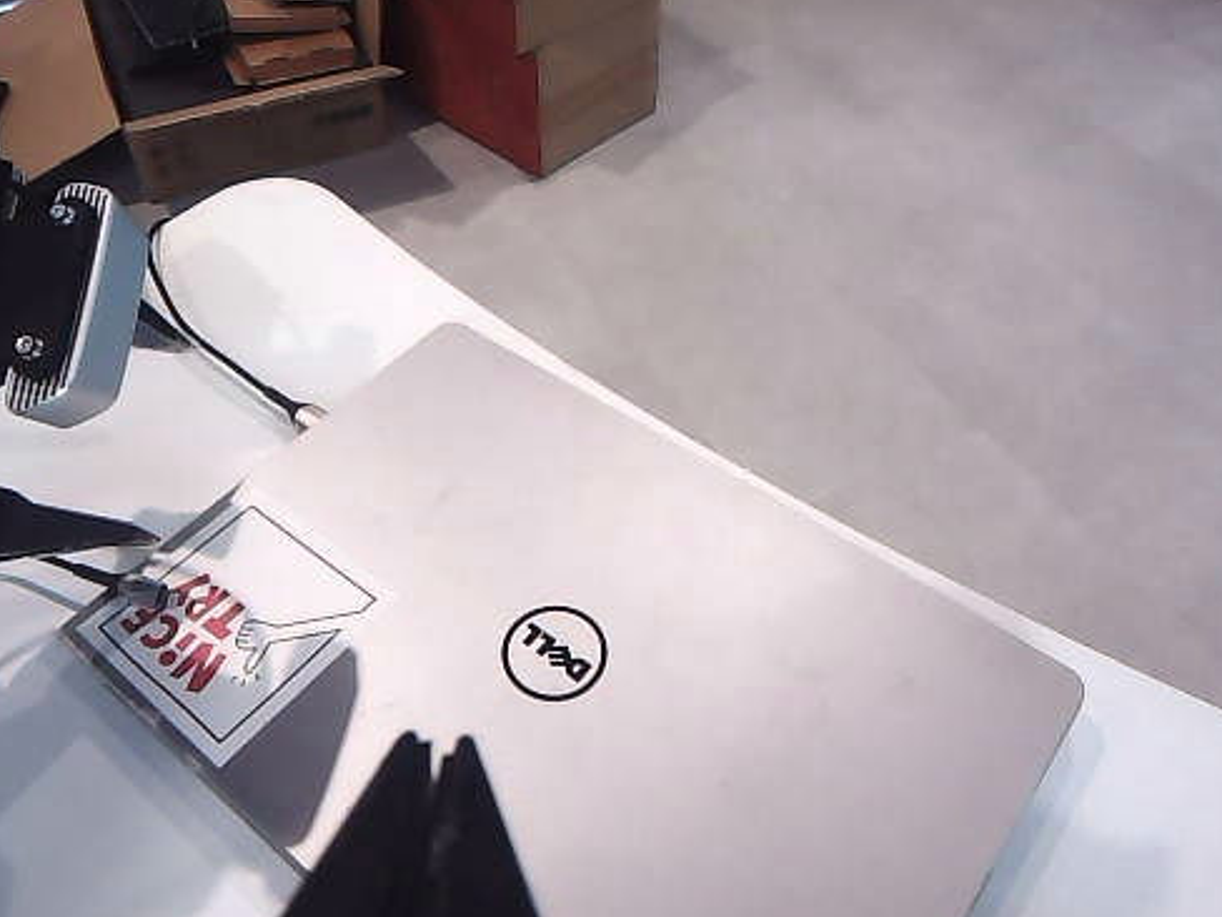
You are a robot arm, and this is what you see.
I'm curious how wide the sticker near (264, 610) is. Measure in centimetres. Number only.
8.3
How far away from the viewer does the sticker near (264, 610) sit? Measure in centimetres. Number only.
45.4
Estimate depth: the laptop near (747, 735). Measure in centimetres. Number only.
41.0
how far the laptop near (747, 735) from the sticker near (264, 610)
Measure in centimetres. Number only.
19.3
